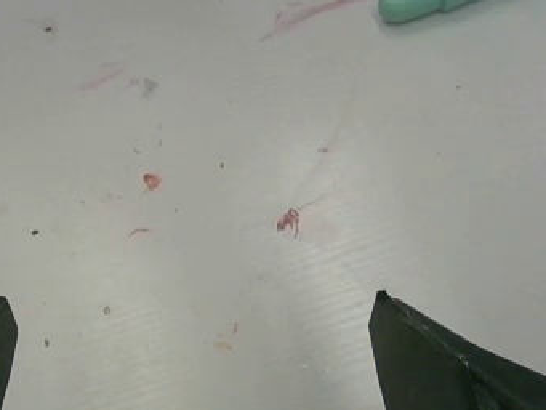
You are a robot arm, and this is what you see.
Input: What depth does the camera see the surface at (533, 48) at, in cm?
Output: I'd say 39.5 cm.
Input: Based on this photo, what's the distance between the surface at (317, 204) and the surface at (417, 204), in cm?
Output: Around 5.5 cm, point to point.
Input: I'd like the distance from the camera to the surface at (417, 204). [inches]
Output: 14.2 in.
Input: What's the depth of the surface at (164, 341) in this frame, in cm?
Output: Estimated at 34.3 cm.
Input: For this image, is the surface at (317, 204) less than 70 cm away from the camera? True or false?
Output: true
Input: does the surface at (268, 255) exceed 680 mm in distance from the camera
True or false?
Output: false
